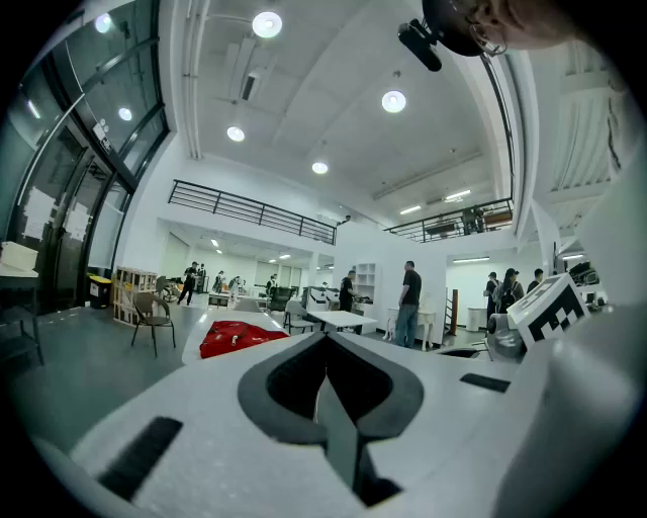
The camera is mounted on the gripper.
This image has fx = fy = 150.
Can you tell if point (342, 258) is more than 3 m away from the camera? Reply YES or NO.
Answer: YES.
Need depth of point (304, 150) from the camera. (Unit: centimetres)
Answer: 493 cm, roughly.
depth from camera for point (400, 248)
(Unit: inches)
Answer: Its depth is about 147 in.
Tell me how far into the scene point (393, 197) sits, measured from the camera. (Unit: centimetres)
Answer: Roughly 714 cm from the viewpoint.
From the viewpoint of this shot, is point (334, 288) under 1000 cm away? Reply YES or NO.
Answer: YES.
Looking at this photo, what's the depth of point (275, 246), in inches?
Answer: 206 in.
